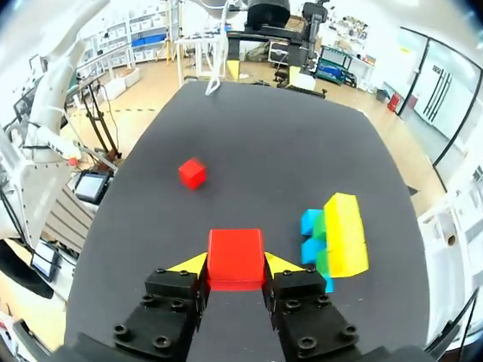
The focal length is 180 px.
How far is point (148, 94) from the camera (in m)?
1.947
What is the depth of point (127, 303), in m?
0.168
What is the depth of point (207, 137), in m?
0.357
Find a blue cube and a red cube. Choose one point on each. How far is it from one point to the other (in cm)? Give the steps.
Blue cube: pixel (310, 214), depth ≈ 24.0 cm
Red cube: pixel (191, 171), depth ≈ 26.6 cm
Difference across the image ≈ 18.2 cm
Depth difference = 26.6 - 24.0 = 2.6 cm
Distance = √(difference across the image² + depth difference²) = √(18.2² + 2.6²) = 18.4 cm
